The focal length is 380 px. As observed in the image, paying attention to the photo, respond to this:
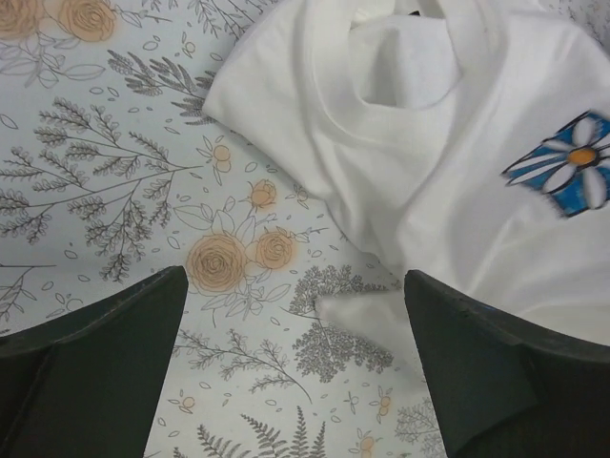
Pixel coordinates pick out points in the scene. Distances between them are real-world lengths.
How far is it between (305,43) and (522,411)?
0.203m

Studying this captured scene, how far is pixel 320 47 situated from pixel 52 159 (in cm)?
16.4

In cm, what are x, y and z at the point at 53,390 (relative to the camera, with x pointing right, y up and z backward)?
(-4.6, -3.0, -7.0)

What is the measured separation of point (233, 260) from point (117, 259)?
2.79 inches

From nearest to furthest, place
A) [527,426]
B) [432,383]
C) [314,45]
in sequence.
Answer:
1. [527,426]
2. [432,383]
3. [314,45]

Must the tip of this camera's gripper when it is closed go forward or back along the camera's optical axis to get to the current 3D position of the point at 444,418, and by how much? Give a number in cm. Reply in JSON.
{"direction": "back", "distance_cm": 4.0}

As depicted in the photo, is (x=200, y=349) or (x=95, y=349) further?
(x=200, y=349)

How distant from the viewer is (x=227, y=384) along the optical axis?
0.253 metres

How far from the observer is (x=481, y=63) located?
25.0 centimetres

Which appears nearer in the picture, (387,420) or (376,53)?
(376,53)

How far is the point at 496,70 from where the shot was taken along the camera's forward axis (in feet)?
0.820

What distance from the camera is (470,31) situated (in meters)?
0.249

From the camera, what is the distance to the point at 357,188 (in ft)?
0.824

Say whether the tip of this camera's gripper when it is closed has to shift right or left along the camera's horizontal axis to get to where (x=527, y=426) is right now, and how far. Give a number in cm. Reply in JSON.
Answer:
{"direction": "right", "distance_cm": 4.6}

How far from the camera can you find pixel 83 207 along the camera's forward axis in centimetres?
21.2

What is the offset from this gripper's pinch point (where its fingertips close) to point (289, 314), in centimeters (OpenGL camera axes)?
(-0.5, -4.1, -12.0)

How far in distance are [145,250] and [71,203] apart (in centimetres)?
4.8

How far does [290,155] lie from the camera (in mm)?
243

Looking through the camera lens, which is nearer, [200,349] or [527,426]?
[527,426]

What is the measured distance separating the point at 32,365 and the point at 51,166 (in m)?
0.177

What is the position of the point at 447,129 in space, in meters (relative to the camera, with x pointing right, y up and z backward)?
(0.096, 0.066, -0.237)

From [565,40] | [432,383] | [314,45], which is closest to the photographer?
[432,383]

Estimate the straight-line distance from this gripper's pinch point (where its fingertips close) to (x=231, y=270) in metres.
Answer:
0.110

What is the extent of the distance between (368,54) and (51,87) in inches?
7.15

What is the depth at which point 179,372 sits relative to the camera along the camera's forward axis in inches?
9.43

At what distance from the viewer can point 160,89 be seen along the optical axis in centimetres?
22.6

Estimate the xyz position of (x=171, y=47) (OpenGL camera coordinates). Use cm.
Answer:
(-7.8, 11.3, -22.7)
